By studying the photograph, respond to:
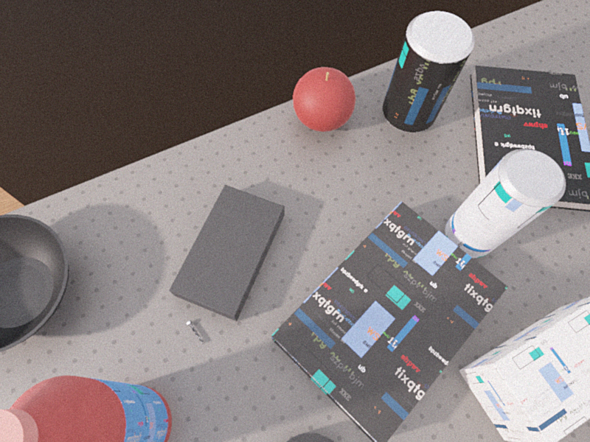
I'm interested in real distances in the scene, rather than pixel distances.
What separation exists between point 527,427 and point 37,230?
469mm

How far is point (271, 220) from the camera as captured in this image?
43.9cm

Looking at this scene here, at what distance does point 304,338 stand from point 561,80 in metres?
0.449

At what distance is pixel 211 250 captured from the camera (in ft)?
1.392

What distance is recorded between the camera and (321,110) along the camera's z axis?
0.461 m

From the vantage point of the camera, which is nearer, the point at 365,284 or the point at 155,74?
the point at 365,284

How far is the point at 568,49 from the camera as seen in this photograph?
57.3cm

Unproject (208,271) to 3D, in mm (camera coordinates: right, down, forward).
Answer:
(-84, 49, 416)

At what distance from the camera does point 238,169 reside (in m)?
0.489

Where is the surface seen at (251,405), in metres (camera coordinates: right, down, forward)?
(-0.039, 0.169, 0.391)

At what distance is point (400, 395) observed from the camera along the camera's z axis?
368mm

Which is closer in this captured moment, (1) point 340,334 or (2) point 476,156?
(1) point 340,334

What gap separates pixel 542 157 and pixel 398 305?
174 mm

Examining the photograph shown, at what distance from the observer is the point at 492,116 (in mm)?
505

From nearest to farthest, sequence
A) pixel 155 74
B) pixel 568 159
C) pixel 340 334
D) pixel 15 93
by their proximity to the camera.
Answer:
pixel 340 334
pixel 568 159
pixel 15 93
pixel 155 74

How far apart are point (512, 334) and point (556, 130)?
24.8 centimetres

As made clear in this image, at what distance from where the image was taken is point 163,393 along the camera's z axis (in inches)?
15.48

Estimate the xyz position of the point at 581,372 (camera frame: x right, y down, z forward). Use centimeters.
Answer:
(22.7, 12.0, 33.9)

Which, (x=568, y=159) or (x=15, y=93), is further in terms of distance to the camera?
(x=15, y=93)

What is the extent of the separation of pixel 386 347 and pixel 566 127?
1.130ft

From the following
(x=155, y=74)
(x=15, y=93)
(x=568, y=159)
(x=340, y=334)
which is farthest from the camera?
(x=155, y=74)

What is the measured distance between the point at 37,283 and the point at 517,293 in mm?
485

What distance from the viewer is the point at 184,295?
0.406 m
